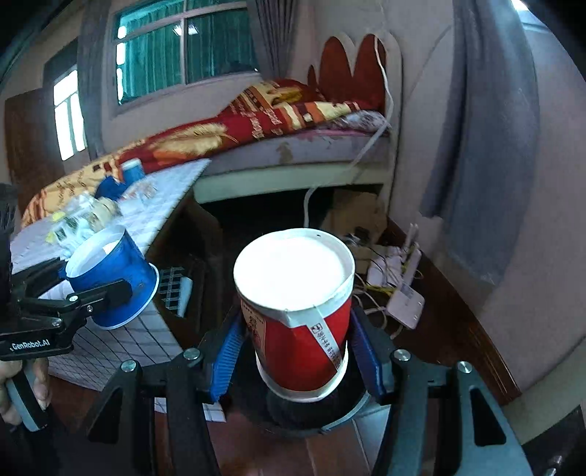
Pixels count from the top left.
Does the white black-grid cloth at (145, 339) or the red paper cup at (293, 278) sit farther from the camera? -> Probably the white black-grid cloth.
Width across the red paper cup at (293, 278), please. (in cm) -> 4.7 centimeters wide.
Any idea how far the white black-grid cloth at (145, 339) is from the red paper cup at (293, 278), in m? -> Best guess: 0.330 meters.
